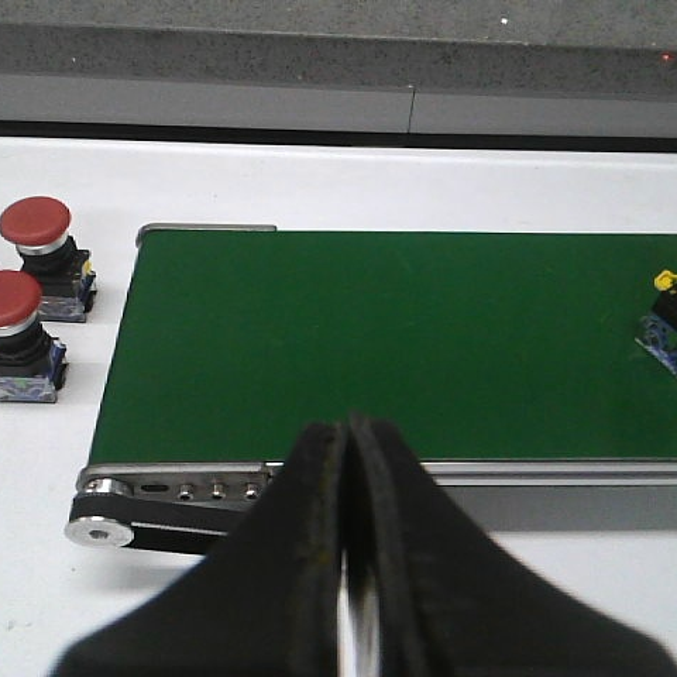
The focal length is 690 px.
> Sideways distance, fingertips to the red button located at column 33, row 222? Answer in a sentence.
Measured left/right from the fingertips, the red button located at column 33, row 222 sits 16.7 cm to the left.
> Is the red button located at column 33, row 222 still farther away than 20 cm along the line the tool tip is pointing? Return a boolean.
true
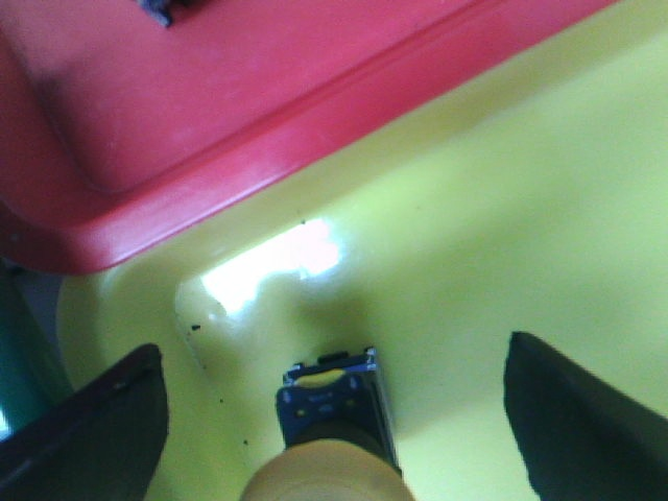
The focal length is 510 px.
> Sideways distance, fingertips to the glossy red plastic tray located at column 140, row 127? Answer in a sentence.
Measured left/right from the fingertips, the glossy red plastic tray located at column 140, row 127 sits 6.5 cm to the left.
> Is the glossy red plastic tray located at column 140, row 127 still farther away than 20 cm along the line the tool tip is pointing? Return a boolean.
false
